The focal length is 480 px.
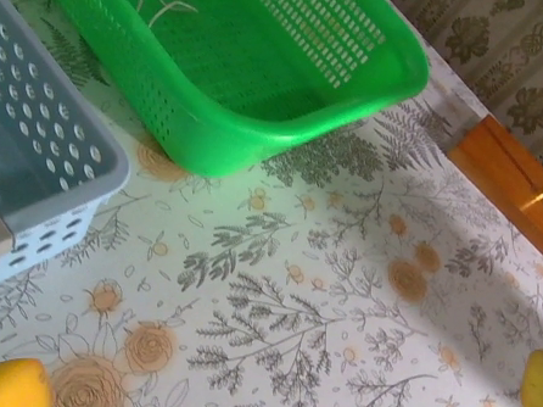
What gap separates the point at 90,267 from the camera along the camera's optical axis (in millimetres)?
281

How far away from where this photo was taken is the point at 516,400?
14.78 inches

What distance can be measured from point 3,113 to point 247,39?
248 millimetres

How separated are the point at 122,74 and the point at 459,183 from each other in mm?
360

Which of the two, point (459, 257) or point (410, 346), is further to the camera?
point (459, 257)

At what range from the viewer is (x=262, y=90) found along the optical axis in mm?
435

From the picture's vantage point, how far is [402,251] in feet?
1.346

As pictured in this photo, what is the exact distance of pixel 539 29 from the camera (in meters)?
0.628

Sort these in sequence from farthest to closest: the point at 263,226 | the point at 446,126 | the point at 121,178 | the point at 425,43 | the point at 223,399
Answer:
1. the point at 425,43
2. the point at 446,126
3. the point at 263,226
4. the point at 223,399
5. the point at 121,178

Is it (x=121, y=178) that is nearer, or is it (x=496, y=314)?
(x=121, y=178)

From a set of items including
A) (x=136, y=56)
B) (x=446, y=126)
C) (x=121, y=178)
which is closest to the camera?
(x=121, y=178)

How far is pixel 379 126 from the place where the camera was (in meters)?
0.499

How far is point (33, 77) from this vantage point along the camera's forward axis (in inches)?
9.99

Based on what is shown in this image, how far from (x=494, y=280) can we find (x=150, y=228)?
32.6cm

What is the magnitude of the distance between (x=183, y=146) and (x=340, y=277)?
0.153 m

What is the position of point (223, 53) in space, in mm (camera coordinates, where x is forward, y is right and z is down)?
(439, -44, -139)

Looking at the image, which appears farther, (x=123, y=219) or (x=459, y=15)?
(x=459, y=15)

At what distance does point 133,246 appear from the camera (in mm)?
300

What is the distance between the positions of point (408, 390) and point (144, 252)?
0.681 feet

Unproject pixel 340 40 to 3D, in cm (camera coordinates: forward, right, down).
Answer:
(45.4, 6.6, -15.6)

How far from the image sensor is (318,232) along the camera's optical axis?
378 mm

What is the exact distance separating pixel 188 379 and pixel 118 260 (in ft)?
0.272

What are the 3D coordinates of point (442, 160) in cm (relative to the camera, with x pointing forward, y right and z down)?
(51.9, 18.8, -4.7)
